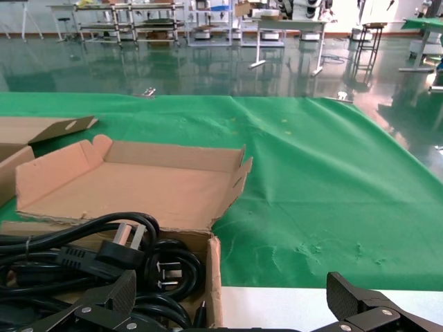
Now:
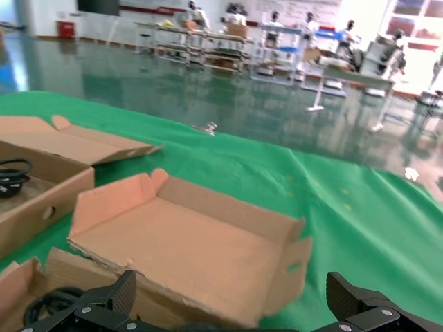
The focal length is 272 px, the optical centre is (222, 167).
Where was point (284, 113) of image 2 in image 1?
[230, 74]
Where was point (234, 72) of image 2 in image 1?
[171, 43]
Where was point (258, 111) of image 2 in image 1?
[204, 78]
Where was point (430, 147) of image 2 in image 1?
[367, 80]
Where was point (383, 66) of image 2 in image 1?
[312, 9]
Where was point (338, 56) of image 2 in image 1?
[269, 6]
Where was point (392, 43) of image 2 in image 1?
out of view
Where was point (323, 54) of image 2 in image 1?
[254, 6]
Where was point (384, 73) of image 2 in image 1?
[314, 15]
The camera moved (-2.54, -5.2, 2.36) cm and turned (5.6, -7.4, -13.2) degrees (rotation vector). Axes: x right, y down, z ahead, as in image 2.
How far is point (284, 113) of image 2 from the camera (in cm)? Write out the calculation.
In image 1: (230, 74)
Lens distortion: small
With the camera's turn undone = (230, 74) rotated by (-5.6, 7.4, 13.2) degrees = (282, 110)
Parallax in y = 110 - 113 = -3 px, too small to triangulate
Depth by eye: about 322.9 cm
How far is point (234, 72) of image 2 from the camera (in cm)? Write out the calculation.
In image 1: (171, 43)
Lens distortion: small
With the camera's turn undone = (171, 43) rotated by (-5.6, 7.4, 13.2) degrees = (233, 71)
Parallax in x = 233 - 234 = -1 px, too small to triangulate
Depth by eye: about 464.0 cm
